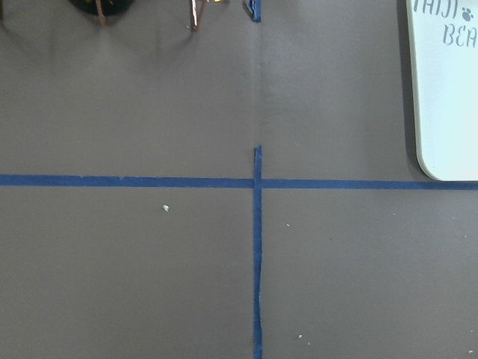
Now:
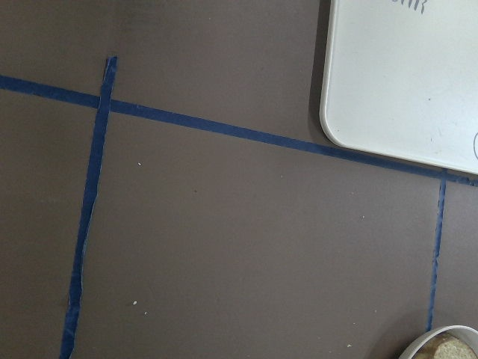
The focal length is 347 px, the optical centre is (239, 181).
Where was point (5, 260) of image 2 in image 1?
[209, 316]
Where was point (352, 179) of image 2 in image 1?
[451, 205]
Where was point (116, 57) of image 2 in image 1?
[260, 146]
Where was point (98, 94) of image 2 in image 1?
[253, 177]
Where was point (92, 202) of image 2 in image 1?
[260, 261]
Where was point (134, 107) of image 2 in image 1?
[278, 181]
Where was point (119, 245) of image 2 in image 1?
[283, 292]
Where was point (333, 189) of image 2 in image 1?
[437, 217]
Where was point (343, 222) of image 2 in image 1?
[449, 244]
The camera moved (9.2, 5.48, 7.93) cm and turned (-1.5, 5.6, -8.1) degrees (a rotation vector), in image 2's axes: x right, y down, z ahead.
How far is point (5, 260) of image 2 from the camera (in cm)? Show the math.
Match in image 1: (209, 316)
Lens distortion: small
Without the rotation = (209, 316) rotated by (1.5, -5.6, 8.1) degrees = (157, 300)
Parallax in x = 157 - 5 = 152 px
Pixels from centre = 157 - 239 = -82 px
Depth = (focal length · move right - pixels from centre · move ahead) / parallax = (347 · 9.2 - (-82) · 7.93) / 152 = (3192.4 - (-650.26)) / 152 = 3842.66 / 152 = 25.3 cm
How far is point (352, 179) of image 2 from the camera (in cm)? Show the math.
Match in image 1: (451, 205)
Lens distortion: small
Without the rotation = (451, 205) rotated by (1.5, -5.6, 8.1) degrees = (402, 221)
Parallax in x = 402 - 352 = 50 px
Pixels from centre = 402 - 239 = 163 px
Depth = (focal length · move right - pixels from centre · move ahead) / parallax = (347 · 9.2 - 163 · 7.93) / 50 = (3192.4 - 1292.59) / 50 = 1899.81 / 50 = 38.0 cm
